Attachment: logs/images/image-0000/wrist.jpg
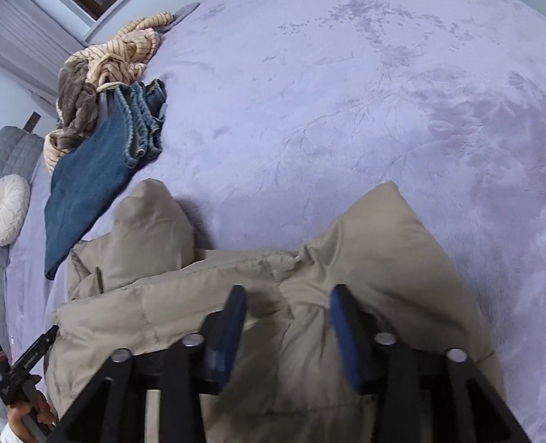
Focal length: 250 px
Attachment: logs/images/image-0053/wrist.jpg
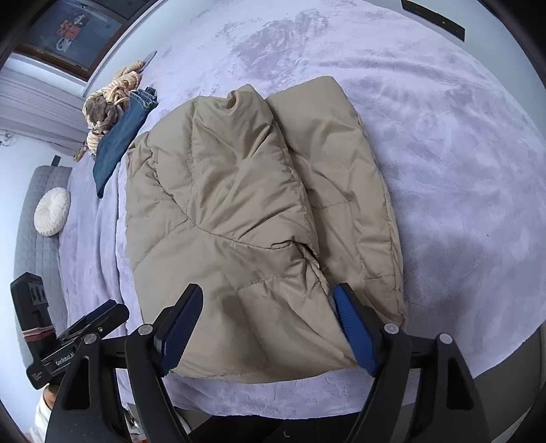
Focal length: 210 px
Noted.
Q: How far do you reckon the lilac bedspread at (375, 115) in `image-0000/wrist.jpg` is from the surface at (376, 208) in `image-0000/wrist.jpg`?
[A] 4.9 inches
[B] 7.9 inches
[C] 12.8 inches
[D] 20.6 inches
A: [A] 4.9 inches
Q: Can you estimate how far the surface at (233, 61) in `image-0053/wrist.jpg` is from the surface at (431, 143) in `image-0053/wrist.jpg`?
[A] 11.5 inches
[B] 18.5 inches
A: [B] 18.5 inches
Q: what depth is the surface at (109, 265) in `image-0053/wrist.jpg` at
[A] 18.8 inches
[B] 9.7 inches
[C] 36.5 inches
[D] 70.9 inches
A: [A] 18.8 inches
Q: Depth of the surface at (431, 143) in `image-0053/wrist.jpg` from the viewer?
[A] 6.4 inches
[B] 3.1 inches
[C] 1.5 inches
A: [A] 6.4 inches
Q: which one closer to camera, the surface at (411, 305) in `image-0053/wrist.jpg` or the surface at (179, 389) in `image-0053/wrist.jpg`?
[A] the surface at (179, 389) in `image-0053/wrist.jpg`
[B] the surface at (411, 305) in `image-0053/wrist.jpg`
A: [B] the surface at (411, 305) in `image-0053/wrist.jpg`
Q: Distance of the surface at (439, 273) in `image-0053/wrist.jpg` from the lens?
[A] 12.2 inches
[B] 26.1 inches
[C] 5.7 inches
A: [C] 5.7 inches
